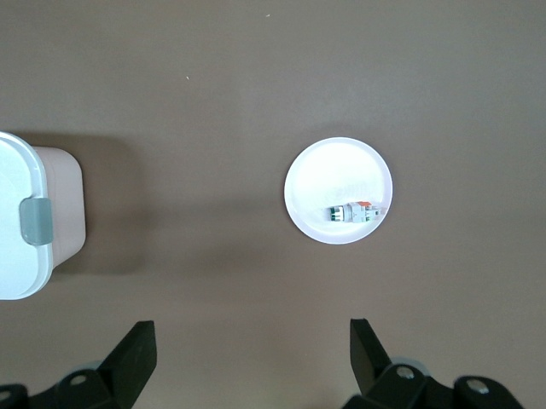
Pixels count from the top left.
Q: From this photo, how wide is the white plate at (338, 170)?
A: Looks like 0.186 m.
